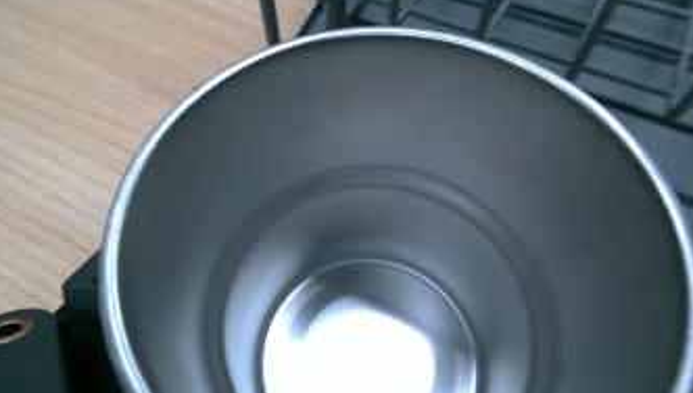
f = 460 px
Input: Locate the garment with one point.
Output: I can't tell, because I don't see any garment.
